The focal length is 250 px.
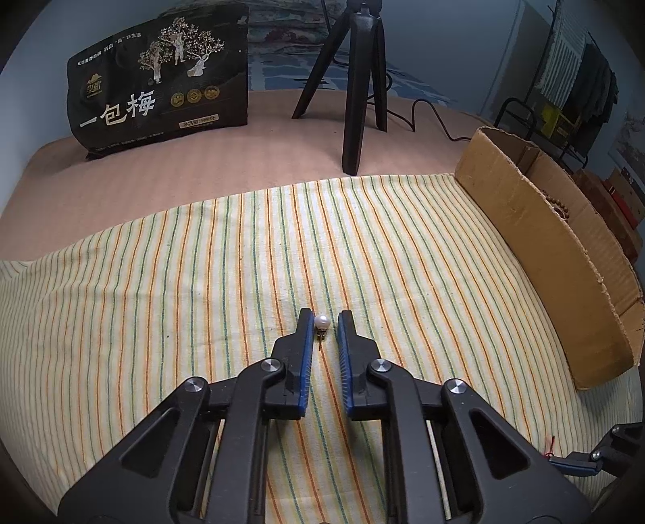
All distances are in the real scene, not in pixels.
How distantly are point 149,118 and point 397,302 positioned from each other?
0.30 metres

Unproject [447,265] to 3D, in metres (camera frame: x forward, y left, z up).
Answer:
(0.156, -0.085, -0.007)

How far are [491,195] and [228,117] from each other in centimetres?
28.3

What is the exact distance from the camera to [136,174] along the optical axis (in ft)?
0.60

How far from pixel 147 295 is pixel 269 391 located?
0.325 ft

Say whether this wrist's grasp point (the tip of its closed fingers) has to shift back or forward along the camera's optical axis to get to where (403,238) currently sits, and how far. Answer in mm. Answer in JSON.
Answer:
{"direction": "forward", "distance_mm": 35}

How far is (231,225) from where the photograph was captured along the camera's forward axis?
15.4 centimetres

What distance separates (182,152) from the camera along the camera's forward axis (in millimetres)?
209

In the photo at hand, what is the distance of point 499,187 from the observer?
168 millimetres

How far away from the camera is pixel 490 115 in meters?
1.54

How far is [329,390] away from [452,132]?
0.40m

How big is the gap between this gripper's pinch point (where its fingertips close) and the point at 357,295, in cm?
2.4

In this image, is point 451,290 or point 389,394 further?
point 451,290

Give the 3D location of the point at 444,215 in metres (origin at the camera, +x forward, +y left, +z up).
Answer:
(0.188, -0.100, 0.033)

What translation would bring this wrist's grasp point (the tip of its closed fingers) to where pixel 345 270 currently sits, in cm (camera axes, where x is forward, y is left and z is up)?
(1.4, -1.3, 2.6)

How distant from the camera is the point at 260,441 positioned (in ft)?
0.16

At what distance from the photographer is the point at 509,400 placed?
100 mm

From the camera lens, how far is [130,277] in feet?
0.40

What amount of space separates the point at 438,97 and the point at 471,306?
651 mm

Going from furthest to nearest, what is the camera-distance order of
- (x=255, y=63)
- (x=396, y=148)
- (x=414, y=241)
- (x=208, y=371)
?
(x=255, y=63) → (x=396, y=148) → (x=414, y=241) → (x=208, y=371)

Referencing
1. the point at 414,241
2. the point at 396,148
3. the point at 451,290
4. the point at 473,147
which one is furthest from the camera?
the point at 396,148

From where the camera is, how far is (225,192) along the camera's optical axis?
0.582 feet

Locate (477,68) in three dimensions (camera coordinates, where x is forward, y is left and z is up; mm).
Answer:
(1192, -1165, 1409)

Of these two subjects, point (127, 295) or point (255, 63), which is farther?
point (255, 63)

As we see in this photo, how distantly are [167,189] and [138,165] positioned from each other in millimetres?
73

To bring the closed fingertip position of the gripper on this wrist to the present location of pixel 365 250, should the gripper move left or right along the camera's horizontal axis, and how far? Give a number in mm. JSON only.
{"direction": "right", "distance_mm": 27}

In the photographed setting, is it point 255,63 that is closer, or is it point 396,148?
point 396,148
